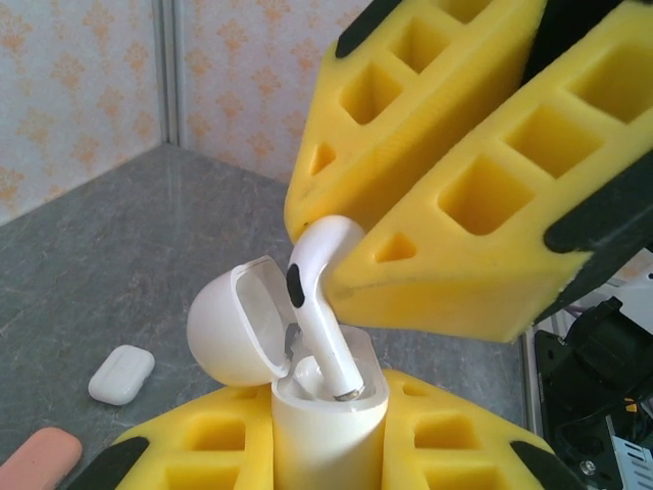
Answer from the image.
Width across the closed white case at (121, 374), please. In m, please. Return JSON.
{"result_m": 0.044}
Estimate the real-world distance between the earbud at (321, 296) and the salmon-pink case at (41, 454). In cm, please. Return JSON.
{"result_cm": 36.9}
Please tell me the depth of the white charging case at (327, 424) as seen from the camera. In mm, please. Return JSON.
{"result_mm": 62}
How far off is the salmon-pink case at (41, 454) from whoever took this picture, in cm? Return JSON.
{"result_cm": 31.7}
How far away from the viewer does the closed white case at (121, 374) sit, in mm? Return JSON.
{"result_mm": 381}
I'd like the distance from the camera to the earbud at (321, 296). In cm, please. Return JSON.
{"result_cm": 6.9}
